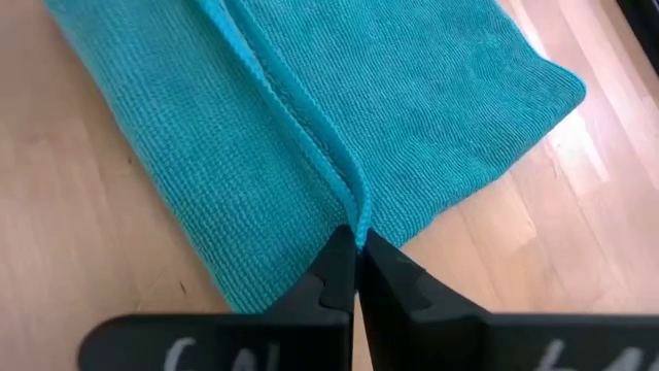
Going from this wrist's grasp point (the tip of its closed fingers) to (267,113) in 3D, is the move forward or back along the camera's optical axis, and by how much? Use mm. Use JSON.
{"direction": "forward", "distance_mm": 21}

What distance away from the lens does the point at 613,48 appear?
27.1 cm

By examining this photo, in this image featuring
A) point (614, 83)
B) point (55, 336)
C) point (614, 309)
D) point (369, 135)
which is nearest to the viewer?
point (55, 336)

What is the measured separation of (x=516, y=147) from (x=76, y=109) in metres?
0.191

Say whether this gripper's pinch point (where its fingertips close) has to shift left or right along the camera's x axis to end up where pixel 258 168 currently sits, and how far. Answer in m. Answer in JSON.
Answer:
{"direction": "left", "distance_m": 0.037}

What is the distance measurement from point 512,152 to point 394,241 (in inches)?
3.46

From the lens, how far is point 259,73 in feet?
0.435

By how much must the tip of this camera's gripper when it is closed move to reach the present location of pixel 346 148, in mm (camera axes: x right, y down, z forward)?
(-4, -34, 24)

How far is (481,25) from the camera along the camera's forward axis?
192 mm

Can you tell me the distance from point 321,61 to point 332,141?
0.137ft

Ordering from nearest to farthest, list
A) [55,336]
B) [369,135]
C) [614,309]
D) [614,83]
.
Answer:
[55,336] < [369,135] < [614,309] < [614,83]

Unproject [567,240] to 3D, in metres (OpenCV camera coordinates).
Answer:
(0.133, 0.030, 0.186)

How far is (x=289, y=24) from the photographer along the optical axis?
0.150 m

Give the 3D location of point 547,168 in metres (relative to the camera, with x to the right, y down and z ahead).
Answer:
(0.128, -0.011, 0.196)

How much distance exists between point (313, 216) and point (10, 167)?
93 millimetres

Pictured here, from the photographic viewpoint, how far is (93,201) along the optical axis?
104 millimetres

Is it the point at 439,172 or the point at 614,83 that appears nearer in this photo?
the point at 439,172

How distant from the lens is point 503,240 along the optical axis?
167 millimetres

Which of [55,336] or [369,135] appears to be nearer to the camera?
[55,336]

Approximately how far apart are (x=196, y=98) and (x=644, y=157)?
306 mm

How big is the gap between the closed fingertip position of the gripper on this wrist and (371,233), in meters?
0.014

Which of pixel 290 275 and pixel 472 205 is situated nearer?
pixel 290 275

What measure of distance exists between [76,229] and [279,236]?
6.2 cm

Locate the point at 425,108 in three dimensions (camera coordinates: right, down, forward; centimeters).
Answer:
(4.6, -3.8, 16.2)

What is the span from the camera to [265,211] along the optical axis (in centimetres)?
11.8

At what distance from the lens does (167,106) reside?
11.6cm

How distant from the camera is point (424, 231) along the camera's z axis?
0.149m
